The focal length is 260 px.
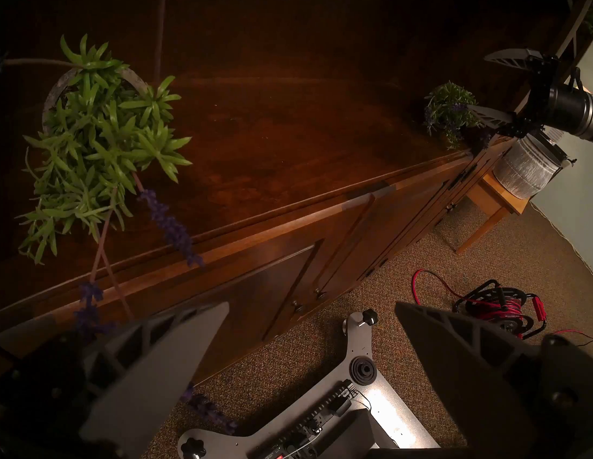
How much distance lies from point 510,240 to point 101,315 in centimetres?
247.6

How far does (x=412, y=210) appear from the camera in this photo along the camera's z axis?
1.926 feet

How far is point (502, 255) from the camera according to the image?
5.487ft

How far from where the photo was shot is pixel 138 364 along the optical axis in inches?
2.58

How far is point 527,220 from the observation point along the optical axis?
2.167 m

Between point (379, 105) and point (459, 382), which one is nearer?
point (459, 382)

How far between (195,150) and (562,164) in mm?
1800

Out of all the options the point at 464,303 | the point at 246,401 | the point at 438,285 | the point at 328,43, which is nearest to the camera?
the point at 328,43

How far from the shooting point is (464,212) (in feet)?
6.014

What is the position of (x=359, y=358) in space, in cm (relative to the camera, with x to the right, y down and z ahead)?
(21.4, 44.5, 86.0)

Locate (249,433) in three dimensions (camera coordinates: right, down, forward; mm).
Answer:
(-148, 617, 719)

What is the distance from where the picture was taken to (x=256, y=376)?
0.827 m

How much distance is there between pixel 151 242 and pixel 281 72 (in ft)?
1.345

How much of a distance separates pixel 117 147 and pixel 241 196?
136 millimetres

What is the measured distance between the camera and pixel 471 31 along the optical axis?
0.493m

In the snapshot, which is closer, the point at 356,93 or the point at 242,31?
the point at 242,31

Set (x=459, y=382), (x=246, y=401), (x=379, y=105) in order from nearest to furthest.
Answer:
(x=459, y=382) < (x=379, y=105) < (x=246, y=401)

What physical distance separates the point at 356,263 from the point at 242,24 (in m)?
0.557

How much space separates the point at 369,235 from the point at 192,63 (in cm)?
42.5

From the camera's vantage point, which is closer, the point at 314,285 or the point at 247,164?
the point at 247,164

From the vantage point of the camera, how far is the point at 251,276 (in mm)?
310

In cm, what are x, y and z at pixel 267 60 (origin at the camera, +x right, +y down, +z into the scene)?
(-5.1, -29.4, 43.6)

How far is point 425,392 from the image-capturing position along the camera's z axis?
0.933 m
